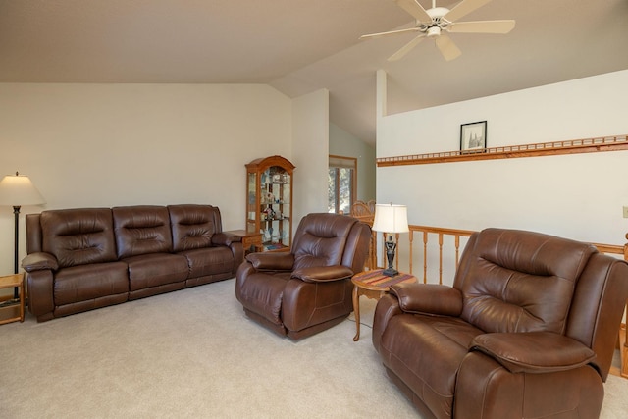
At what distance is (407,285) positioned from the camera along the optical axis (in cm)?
210

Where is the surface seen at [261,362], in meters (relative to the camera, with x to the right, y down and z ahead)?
(-0.38, 1.12, 2.27)

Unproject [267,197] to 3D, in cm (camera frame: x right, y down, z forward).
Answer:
(-82, -21, 548)

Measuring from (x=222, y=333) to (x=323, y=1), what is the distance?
124 inches

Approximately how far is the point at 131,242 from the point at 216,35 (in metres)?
2.58

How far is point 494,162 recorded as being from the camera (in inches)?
139

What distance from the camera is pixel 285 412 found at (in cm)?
176

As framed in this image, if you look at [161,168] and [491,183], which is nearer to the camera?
[491,183]

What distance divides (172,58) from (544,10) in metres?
3.95

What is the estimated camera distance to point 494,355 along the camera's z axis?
1331 mm

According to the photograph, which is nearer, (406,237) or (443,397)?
(443,397)

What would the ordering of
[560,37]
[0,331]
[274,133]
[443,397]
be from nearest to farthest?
[443,397] < [0,331] < [560,37] < [274,133]

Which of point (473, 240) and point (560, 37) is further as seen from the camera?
point (560, 37)

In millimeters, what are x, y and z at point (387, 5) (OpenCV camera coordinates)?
(712, -1989, 3033)

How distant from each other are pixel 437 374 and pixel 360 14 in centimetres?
325

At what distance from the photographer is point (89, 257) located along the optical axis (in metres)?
3.46

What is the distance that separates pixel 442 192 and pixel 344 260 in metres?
1.88

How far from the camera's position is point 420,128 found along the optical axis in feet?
13.7

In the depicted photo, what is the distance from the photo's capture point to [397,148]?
14.6ft

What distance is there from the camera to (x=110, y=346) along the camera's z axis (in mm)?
2486

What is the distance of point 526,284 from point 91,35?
3.86 metres

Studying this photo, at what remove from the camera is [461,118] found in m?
3.78

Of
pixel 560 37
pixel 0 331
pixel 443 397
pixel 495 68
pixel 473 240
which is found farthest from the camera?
pixel 495 68
